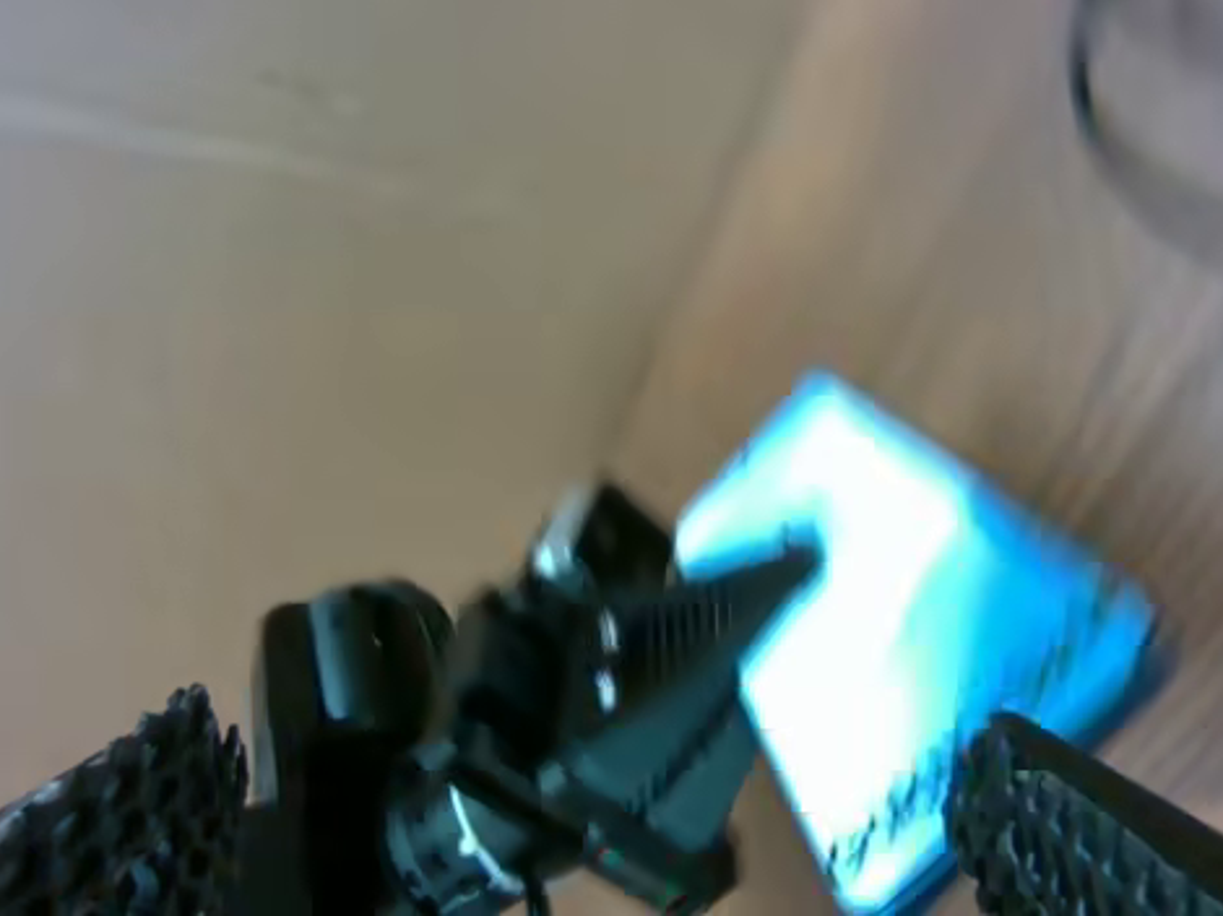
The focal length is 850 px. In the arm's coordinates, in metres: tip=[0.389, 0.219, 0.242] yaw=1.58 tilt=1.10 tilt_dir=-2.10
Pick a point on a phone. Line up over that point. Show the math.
Phone: pixel (964, 620)
Where the gripper would land: (1138, 656)
Error right in the image ≈ -0.033 m
Error up in the image ≈ 0.002 m
Image right, in the arm's axes = (cos(yaw), sin(yaw)) = (cos(1.58), sin(1.58)) = (-0.009, 1.000)
Image up, in the arm's axes = (-sin(yaw), cos(yaw)) = (-1.000, -0.009)
Move = error right × image right + error up × image up = -0.033 × (-0.009, 1.000) + 0.002 × (-1.000, -0.009) = (-0.002, -0.033) m
Goal = tip + move = (0.389, 0.219) + (-0.002, -0.033) = (0.387, 0.186) m
Distance to move = √((-0.002)² + (-0.033)²) = 0.033 m
Already lined up (within 0.02 m)? 0.033 ≥ 0.02, so no
